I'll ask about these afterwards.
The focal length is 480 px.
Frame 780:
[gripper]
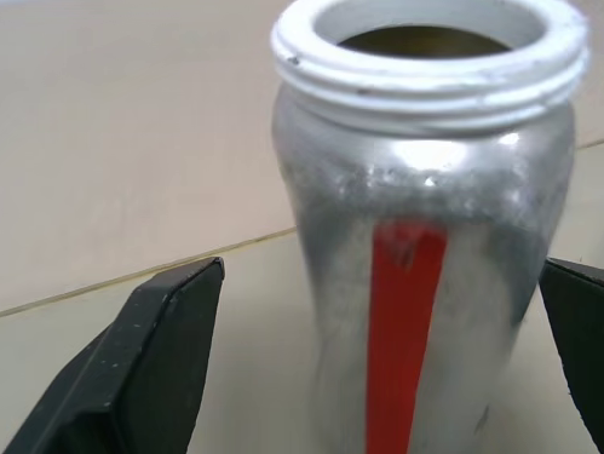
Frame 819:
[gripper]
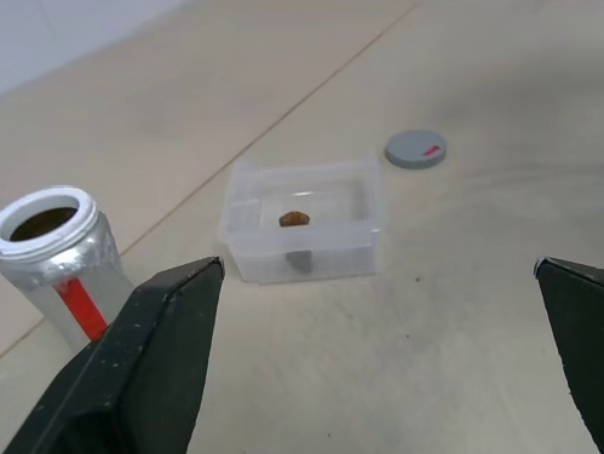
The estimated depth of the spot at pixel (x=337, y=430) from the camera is 0.22 metres.
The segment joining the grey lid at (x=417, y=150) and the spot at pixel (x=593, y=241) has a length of 0.15 metres.
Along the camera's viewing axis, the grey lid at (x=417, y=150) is 0.37 metres out.
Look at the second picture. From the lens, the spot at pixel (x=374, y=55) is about 0.54 metres away.
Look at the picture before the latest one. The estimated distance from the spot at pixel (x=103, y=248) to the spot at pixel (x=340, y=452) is 0.13 metres.
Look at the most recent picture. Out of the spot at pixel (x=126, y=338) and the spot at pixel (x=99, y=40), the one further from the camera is the spot at pixel (x=99, y=40).
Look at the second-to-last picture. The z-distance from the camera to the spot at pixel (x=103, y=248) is 0.20 metres.
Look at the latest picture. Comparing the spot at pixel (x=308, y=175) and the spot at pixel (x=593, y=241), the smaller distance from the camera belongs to the spot at pixel (x=593, y=241).
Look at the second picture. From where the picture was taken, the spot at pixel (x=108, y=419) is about 0.06 metres away.
